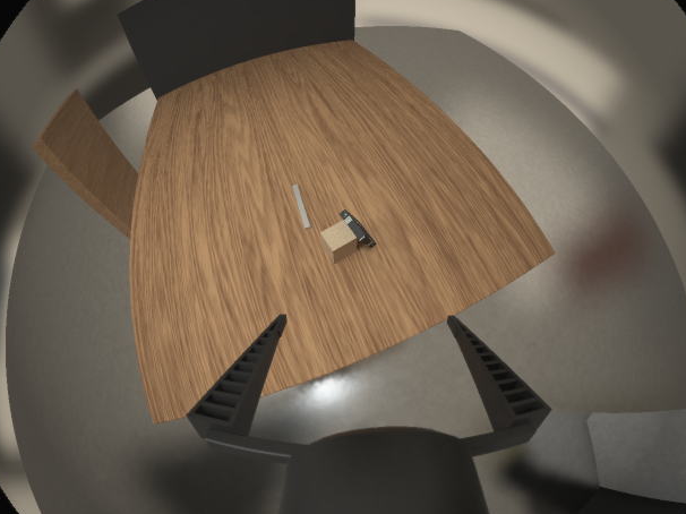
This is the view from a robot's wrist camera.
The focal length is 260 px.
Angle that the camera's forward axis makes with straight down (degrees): 24
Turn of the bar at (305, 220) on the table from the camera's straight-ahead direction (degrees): 17
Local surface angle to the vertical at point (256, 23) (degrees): 0
